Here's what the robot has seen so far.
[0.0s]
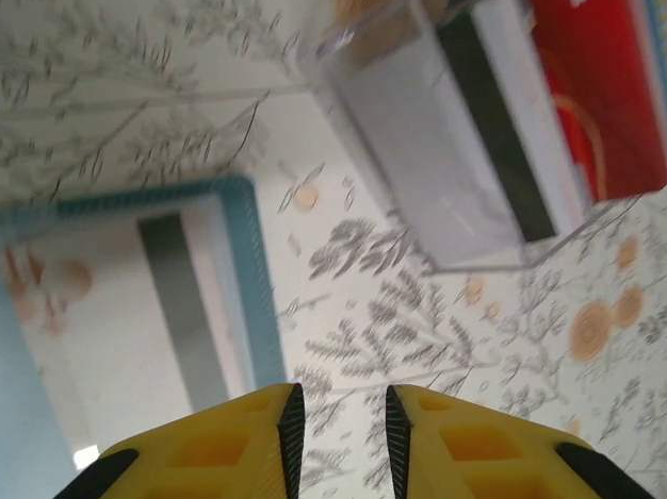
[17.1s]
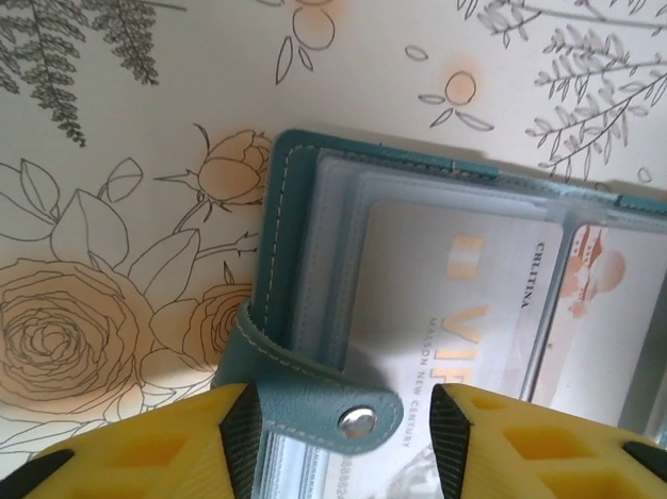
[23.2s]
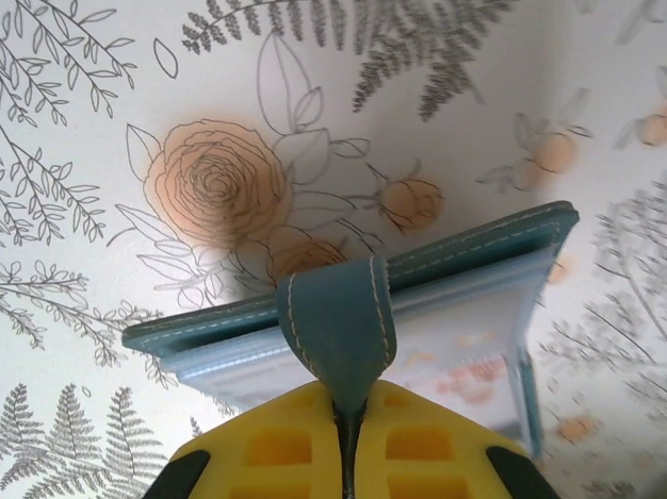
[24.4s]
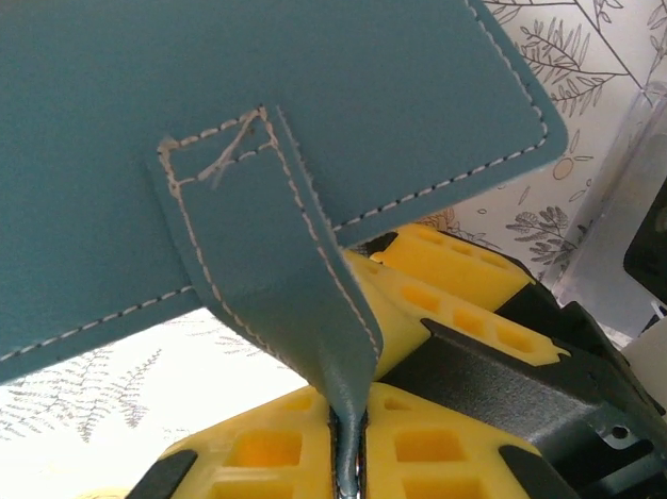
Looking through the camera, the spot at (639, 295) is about 7 in away.
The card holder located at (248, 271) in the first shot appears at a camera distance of 6 in.
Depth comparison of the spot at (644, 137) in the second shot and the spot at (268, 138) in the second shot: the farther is the spot at (644, 137) in the second shot.
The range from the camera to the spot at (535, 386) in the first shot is 9 in.
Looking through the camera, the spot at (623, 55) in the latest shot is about 6 in away.
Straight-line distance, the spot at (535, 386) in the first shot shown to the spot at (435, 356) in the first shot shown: 3 in.
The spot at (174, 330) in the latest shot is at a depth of 6 in.
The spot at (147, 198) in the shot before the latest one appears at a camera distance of 5 in.
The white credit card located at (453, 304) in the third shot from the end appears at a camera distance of 4 in.
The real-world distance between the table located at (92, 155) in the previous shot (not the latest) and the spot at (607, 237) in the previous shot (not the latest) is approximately 6 in.
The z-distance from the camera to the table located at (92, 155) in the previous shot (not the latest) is 5 in.
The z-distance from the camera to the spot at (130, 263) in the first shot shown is 5 in.
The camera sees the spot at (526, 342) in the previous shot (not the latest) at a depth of 6 in.
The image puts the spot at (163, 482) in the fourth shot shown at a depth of 2 in.
